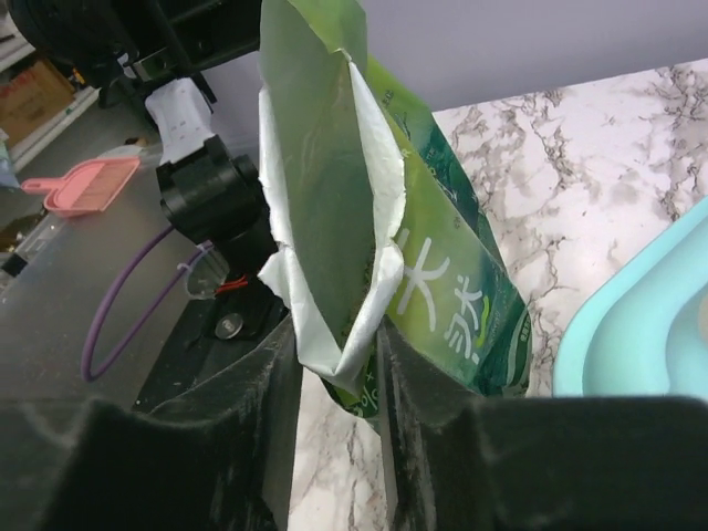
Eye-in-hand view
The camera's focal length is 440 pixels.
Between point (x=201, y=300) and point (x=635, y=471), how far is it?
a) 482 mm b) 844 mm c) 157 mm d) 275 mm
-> a)
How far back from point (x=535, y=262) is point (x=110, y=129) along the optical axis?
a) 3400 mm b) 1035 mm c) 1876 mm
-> c)
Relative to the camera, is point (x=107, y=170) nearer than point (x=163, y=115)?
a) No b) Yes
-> a)
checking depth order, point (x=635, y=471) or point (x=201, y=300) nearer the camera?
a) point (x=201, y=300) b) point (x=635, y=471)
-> b)
